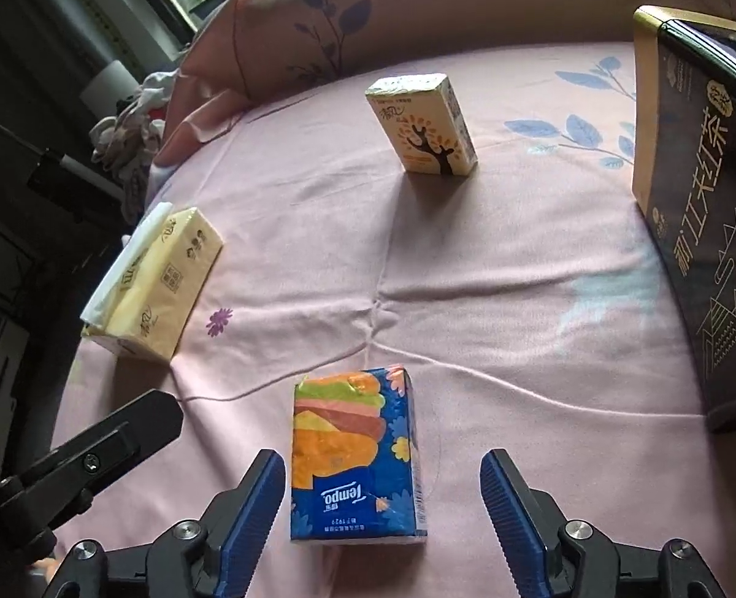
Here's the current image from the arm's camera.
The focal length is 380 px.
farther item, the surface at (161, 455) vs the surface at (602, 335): The surface at (161, 455).
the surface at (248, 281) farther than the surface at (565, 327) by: 10.8 cm.
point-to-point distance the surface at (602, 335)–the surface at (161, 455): 25.5 cm.
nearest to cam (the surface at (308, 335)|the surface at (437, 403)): The surface at (437, 403).
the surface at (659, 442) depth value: 11.0 cm.
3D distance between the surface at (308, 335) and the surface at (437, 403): 8.7 cm.
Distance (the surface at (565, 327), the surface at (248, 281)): 20.8 cm.
